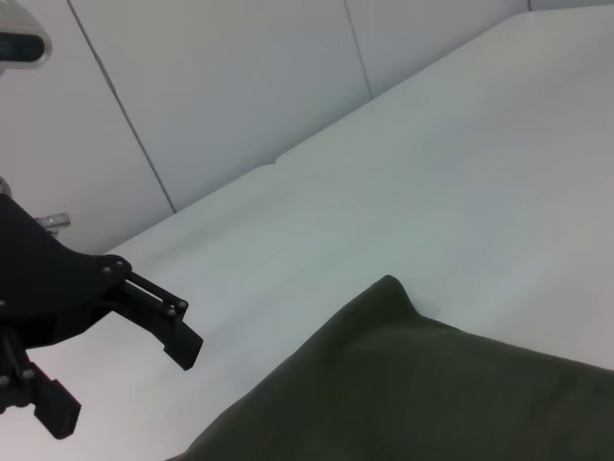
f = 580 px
[request] how far away is the spot at pixel 91,446 from the camera in this shot
[reply] 44.6 centimeters
[request] What distance is the spot at pixel 169,439 from the camera at?
[reply] 42.2 centimeters
[request] What's the depth of the spot at pixel 542,279 in this frame?
[reply] 43.0 centimeters
